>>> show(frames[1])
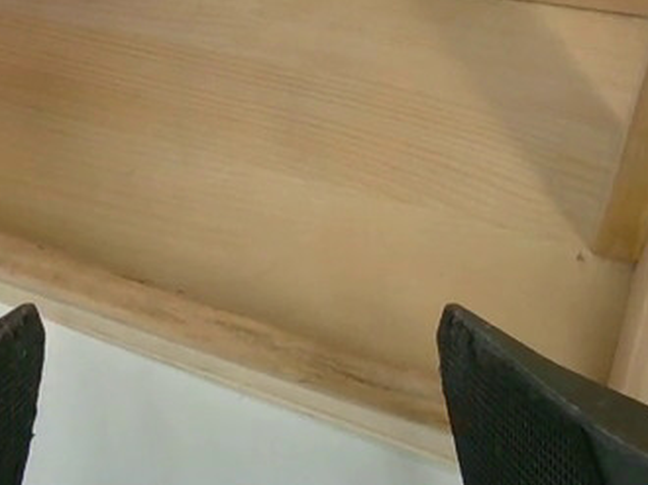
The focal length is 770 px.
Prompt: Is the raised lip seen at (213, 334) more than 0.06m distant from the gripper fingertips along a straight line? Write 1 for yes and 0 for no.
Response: 1

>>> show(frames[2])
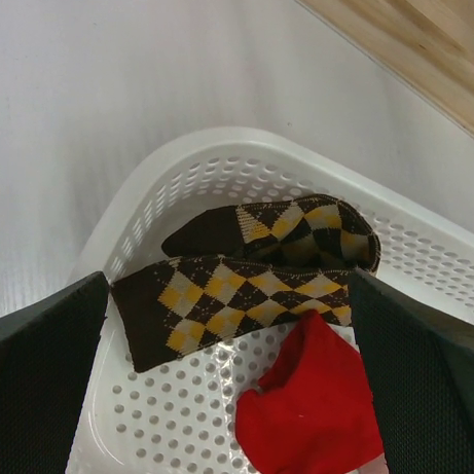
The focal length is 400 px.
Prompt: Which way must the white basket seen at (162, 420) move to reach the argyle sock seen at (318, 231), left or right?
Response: Right

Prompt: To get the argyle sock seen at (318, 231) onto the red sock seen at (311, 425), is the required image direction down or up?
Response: Down

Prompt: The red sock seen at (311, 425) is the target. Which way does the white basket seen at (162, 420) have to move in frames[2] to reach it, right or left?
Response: Right

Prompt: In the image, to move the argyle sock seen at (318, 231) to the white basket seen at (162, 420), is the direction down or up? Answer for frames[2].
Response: Down

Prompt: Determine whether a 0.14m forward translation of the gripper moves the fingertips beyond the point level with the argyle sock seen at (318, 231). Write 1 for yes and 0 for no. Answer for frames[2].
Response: 1

